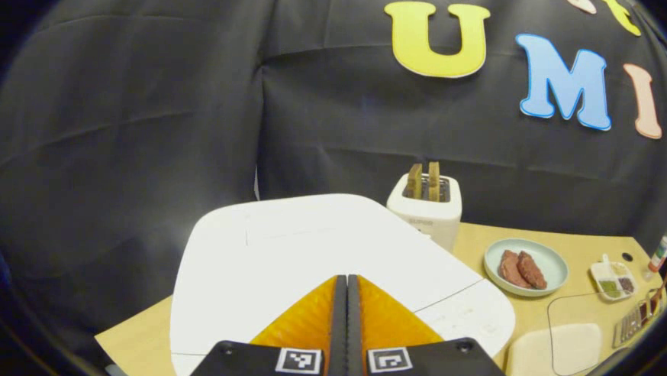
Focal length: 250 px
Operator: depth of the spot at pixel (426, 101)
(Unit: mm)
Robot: ~652 millimetres
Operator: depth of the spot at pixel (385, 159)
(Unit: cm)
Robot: ~77.2 centimetres
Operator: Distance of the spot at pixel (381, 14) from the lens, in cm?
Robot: ~61.4 centimetres
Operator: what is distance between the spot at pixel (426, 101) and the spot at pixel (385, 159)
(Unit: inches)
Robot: ~9.8 inches
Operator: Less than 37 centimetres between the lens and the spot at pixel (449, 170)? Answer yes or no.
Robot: no
